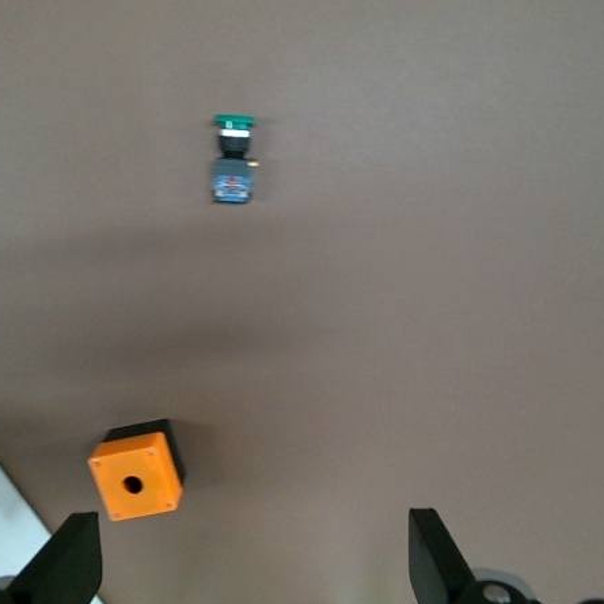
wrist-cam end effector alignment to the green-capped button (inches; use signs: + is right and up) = (-1.4, 7.0)
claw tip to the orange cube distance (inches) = 16.4
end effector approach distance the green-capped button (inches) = 13.5
